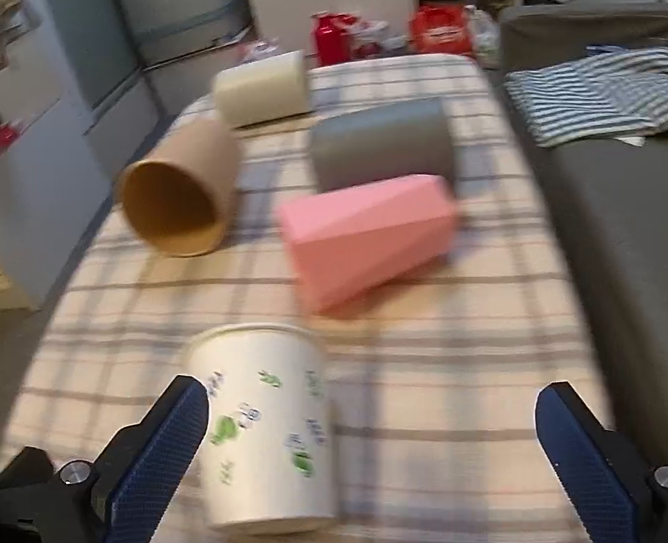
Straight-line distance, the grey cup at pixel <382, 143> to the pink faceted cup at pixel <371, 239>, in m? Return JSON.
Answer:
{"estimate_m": 0.082}
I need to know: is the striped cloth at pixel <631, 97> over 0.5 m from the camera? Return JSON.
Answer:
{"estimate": true}
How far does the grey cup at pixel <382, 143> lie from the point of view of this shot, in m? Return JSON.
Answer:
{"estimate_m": 0.281}
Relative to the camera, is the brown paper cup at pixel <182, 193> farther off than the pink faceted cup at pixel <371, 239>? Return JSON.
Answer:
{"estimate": true}
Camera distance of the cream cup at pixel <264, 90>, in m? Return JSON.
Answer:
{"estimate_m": 0.427}
